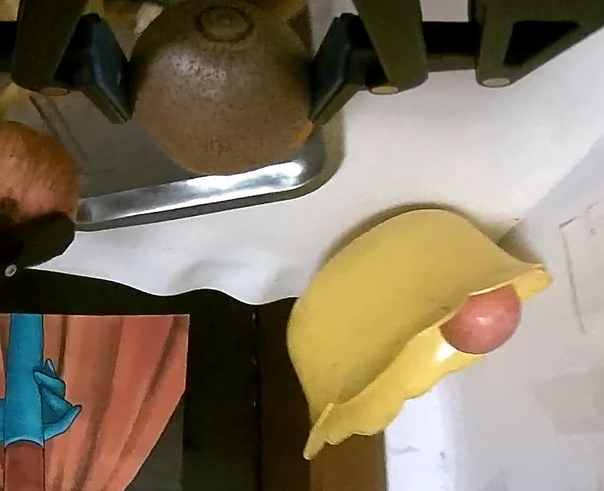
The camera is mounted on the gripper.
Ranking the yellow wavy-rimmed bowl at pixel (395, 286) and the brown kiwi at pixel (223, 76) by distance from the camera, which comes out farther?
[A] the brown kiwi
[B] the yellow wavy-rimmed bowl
[B]

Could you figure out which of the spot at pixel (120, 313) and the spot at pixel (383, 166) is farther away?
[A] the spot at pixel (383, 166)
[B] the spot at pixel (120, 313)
[B]

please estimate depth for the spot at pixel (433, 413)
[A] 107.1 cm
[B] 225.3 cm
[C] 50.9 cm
[C]

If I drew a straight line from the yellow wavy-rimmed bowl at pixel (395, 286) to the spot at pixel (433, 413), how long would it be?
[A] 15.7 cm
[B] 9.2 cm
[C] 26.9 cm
[C]

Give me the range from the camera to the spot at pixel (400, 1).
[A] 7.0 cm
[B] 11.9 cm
[A]

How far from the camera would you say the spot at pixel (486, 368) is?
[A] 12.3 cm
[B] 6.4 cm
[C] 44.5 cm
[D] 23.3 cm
[C]

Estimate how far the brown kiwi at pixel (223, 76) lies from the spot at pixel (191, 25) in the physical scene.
1.7 cm.

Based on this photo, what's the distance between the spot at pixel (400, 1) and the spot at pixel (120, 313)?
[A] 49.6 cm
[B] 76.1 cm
[B]

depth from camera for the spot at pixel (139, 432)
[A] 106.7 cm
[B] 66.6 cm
[B]

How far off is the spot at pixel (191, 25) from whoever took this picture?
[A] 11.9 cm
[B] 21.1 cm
[A]

